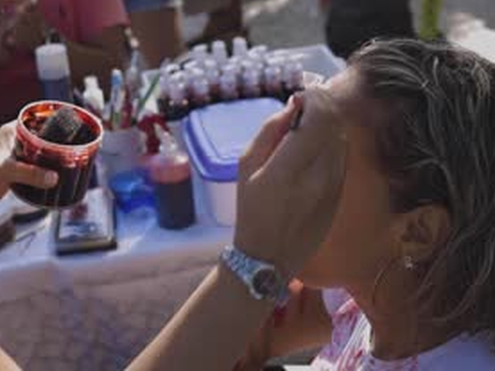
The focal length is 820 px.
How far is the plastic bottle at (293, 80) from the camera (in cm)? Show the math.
Endpoints: (289, 60), (289, 95)
Physical size ≈ 8.5 cm
Size in pixels = 95 - 60 = 35 px
Depth = focal length * physical size / size in pixels = 820 * 8.5 / 35 = 199.1 cm
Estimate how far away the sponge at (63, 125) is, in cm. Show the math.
Endpoints: (38, 135), (96, 135)
Physical size ≈ 9.1 cm
Size in pixels = 96 - 38 = 58 px
Depth = focal length * physical size / size in pixels = 820 * 9.1 / 58 = 128.7 cm
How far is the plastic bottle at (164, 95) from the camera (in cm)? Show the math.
Endpoints: (161, 75), (165, 114)
Physical size ≈ 9.2 cm
Size in pixels = sqrt((165 - 161)^2 + (114 - 75)^2) = 39 px
Depth = focal length * physical size / size in pixels = 820 * 9.2 / 39 = 193.4 cm
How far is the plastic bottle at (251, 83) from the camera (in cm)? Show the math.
Endpoints: (250, 66), (251, 97)
Physical size ≈ 7.3 cm
Size in pixels = sqrt((251 - 250)^2 + (97 - 66)^2) = 31 px
Depth = focal length * physical size / size in pixels = 820 * 7.3 / 31 = 193.1 cm
